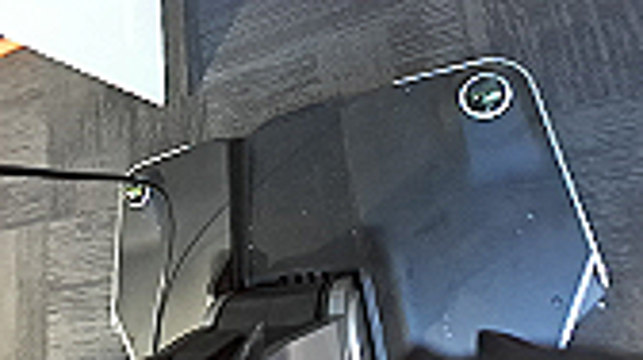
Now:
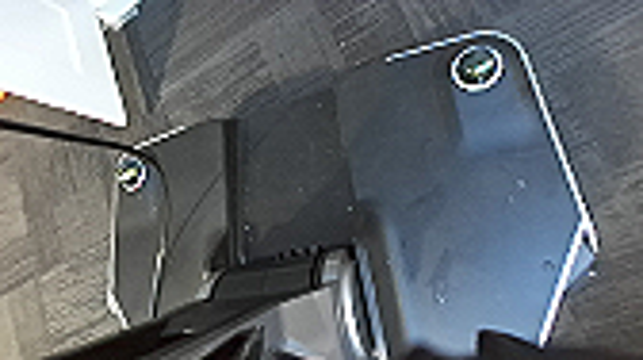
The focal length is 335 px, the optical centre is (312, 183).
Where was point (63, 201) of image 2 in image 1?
[86, 157]
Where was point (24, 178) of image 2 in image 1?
[57, 125]
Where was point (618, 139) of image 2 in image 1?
out of view
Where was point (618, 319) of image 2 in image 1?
out of view
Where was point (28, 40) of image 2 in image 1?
out of view
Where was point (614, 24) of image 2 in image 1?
out of view
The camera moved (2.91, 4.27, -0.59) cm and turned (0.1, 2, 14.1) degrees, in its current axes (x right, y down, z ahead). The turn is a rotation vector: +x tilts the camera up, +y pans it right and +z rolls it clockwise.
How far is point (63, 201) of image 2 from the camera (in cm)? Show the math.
Same point in image 1: (86, 157)
Lens distortion: small
Corrected for the turn = (86, 157) rotated by (-0.1, -2, -14.1) degrees = (69, 216)
Parallax in y = 216 - 201 = 15 px
Pixels from centre = 216 - 183 = 33 px
Depth = (focal length × move down - pixels from centre × move ahead) / parallax = (335 × 4.27 - 33 × (-0.59)) / 15 = (1430.45 - (-19.47)) / 15 = 1449.92 / 15 = 96.7 cm
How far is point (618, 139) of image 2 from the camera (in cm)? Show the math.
Same point in image 1: out of view, so can't triangulate
Depth by eye ≈ 58.3 cm
